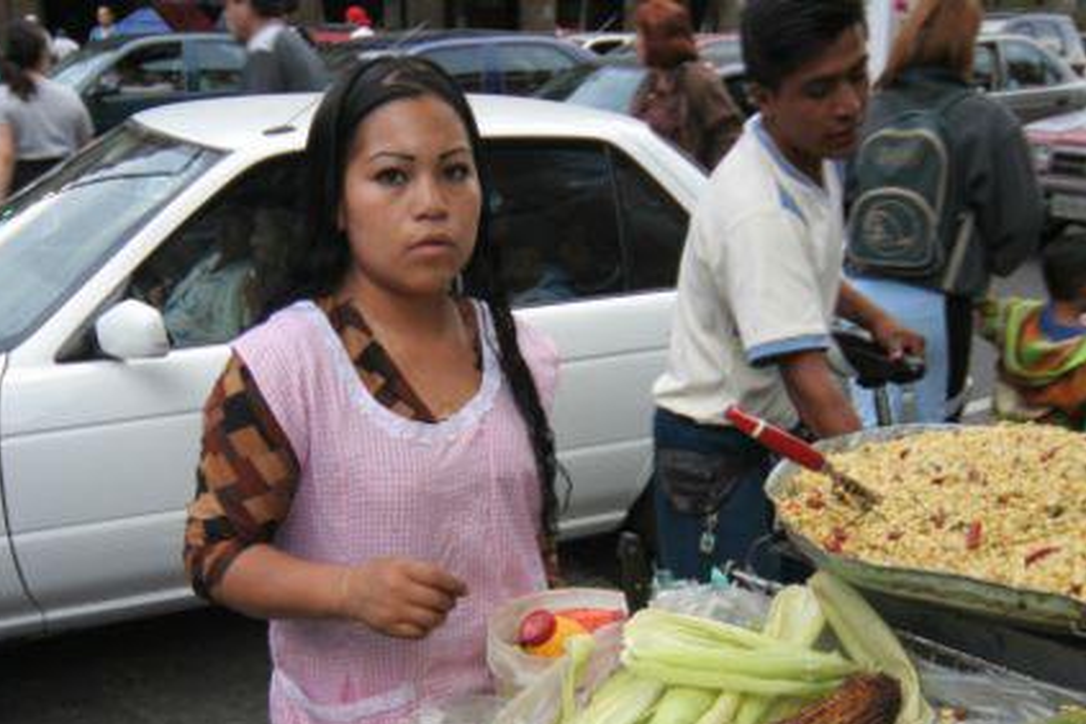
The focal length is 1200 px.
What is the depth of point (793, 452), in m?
1.861
